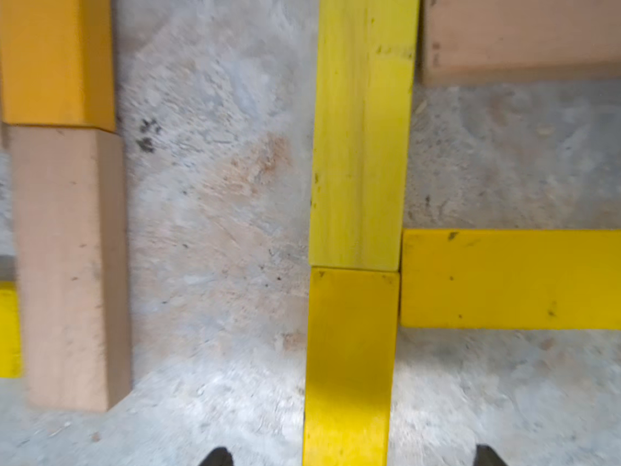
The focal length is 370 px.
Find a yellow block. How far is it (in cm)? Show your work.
Position in the image: (346, 405)
Opposite edges: (304, 403), (390, 407)
Size in pixels = √((390 - 304)² + (407 - 403)²) = 86 px
Physical size ≈ 3.0 cm
Distance from the camera = focal length × physical size / size in pixels = 370 × 3.0 / 86 = 12.9 cm
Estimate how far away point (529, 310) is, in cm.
12.0
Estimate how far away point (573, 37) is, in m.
0.11
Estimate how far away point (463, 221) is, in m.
0.13
